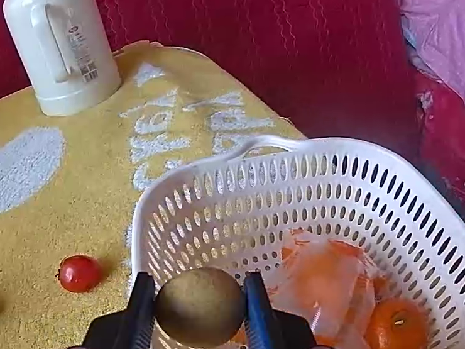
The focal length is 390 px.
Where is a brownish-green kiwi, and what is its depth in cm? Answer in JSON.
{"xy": [200, 308], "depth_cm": 10.6}
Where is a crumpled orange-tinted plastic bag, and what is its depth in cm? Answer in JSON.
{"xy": [325, 286], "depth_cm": 17.8}
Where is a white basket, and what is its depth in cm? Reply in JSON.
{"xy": [438, 229], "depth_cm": 17.9}
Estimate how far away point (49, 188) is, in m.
0.37
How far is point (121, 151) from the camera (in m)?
0.39
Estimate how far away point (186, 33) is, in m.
0.87
